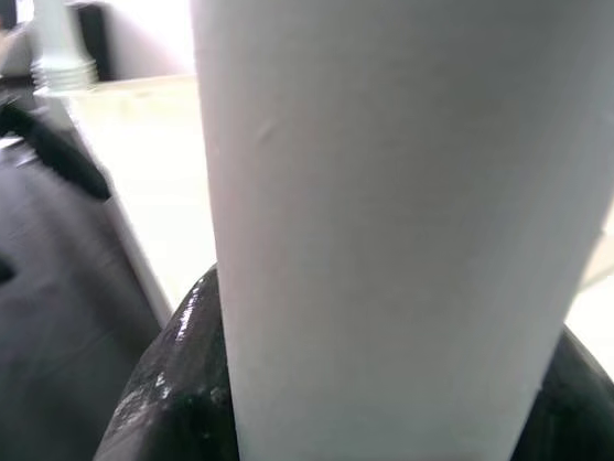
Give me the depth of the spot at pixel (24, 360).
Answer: 195 mm
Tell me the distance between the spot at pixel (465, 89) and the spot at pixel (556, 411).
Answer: 44 mm
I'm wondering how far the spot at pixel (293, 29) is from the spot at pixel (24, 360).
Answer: 207 mm
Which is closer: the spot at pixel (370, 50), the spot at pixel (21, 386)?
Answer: The spot at pixel (370, 50)
